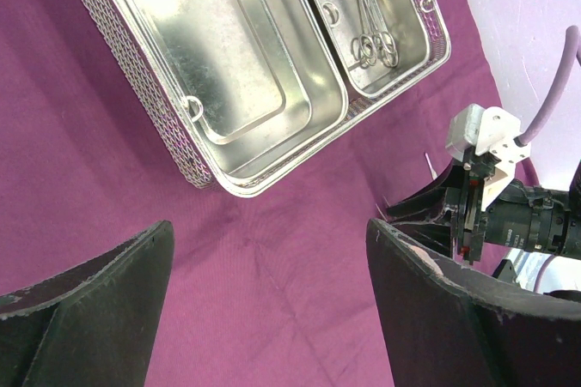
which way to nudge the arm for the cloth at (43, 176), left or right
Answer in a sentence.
For alignment with the cloth at (43, 176), the direction of travel is left.
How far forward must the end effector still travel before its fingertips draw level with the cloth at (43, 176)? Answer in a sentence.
Ignoring sideways offset, the cloth at (43, 176) is ahead of the fingertips along the gripper's pointing direction by 79 millimetres.
